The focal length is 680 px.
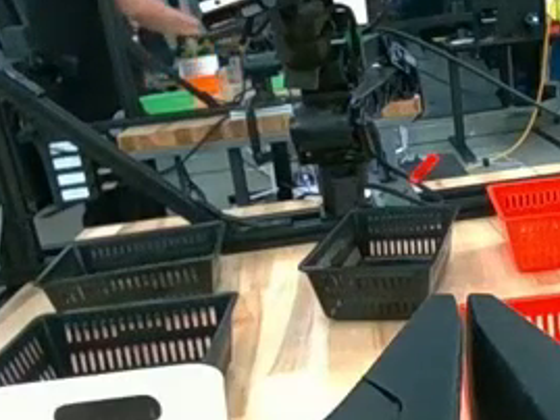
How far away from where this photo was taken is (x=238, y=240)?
785 millimetres

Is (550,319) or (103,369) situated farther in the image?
(103,369)

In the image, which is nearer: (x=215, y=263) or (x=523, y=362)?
(x=523, y=362)

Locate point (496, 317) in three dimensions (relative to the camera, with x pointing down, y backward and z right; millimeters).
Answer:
(15, -90, 30)

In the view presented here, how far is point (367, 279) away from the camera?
53.3 centimetres

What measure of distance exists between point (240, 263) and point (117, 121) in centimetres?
115.0

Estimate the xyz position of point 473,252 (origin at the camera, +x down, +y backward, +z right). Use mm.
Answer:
(42, -646, 191)

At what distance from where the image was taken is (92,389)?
36.2cm

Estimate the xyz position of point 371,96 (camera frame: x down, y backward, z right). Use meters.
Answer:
(-0.123, -0.733, 0.101)

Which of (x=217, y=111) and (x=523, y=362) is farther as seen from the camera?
(x=217, y=111)

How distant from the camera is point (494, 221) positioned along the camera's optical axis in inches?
28.23

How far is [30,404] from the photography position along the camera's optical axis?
14.50 inches

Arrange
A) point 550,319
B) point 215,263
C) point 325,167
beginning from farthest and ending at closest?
1. point 325,167
2. point 215,263
3. point 550,319

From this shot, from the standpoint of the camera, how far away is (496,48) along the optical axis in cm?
361.0

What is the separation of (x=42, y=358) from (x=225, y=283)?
0.206m

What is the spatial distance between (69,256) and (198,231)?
0.422 feet

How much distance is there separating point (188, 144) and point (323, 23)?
1.134 metres

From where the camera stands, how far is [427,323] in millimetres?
90

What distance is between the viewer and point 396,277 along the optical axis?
20.61 inches

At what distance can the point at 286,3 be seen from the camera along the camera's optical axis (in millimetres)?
571

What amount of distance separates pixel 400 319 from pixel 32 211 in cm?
43.9

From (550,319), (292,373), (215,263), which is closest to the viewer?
(550,319)

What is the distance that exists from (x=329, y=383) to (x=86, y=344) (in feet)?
0.617
